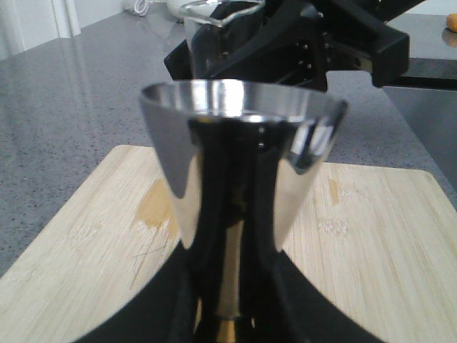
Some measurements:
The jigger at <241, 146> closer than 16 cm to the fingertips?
Yes

